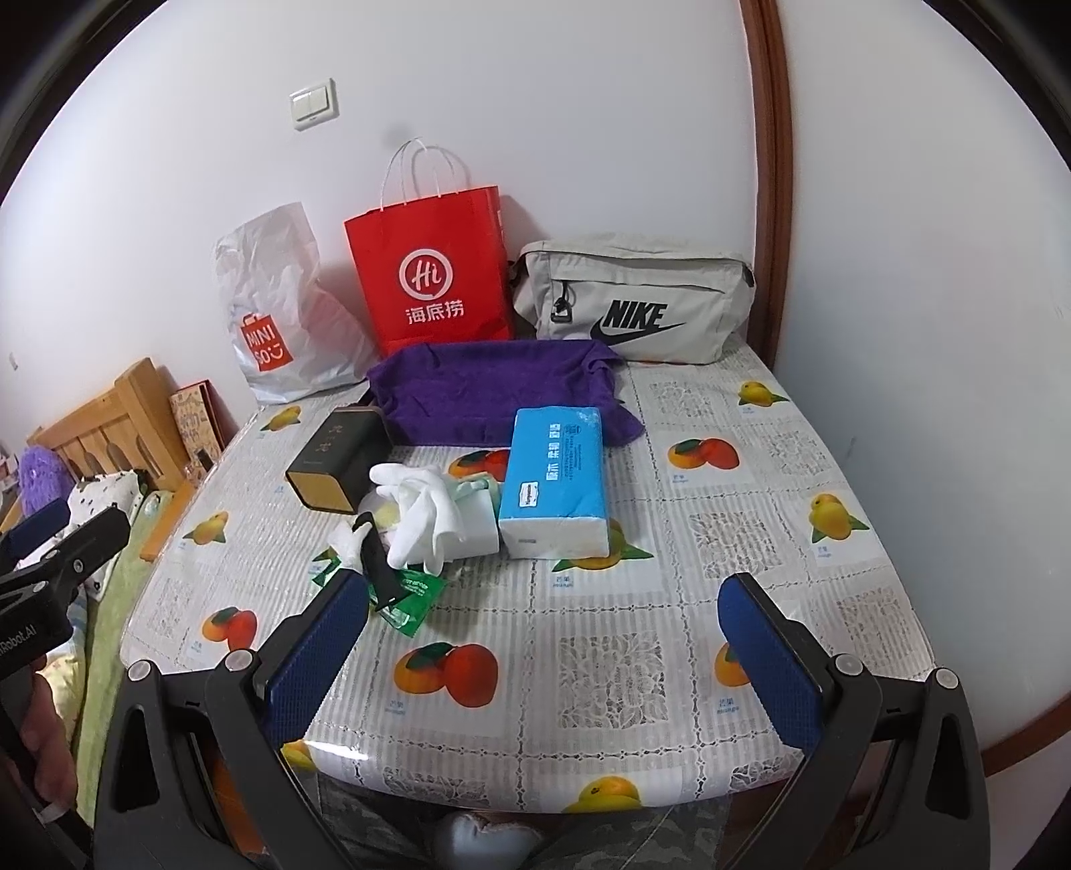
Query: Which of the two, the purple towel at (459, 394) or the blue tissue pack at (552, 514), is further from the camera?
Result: the purple towel
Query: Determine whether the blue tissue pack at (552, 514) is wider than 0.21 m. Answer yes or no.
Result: no
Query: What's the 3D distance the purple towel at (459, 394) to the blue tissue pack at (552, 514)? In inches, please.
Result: 12.2 in
